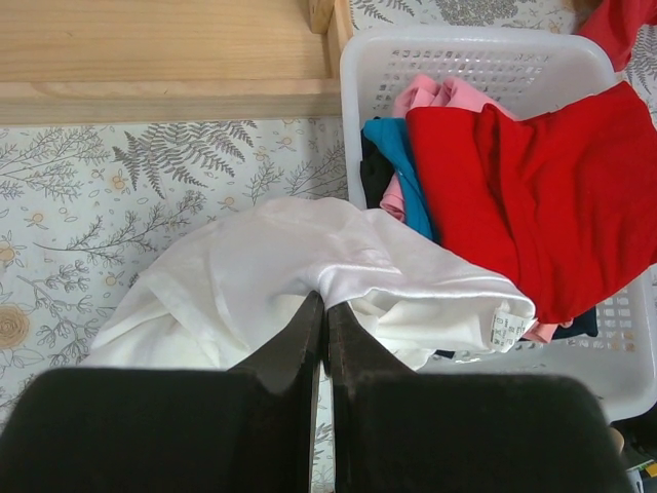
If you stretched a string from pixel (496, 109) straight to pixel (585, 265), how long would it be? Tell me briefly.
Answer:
Estimated: 0.144 m.
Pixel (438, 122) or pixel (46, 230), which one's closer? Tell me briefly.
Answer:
Looks like pixel (438, 122).
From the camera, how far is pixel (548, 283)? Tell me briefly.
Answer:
About 0.317 m.
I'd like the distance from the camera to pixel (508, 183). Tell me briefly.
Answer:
It's about 0.315 m away.
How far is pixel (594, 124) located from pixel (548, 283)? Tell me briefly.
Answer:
~0.146 m
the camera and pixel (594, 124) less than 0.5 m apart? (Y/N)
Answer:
Y
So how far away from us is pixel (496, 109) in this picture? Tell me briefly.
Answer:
About 0.301 m from the camera.
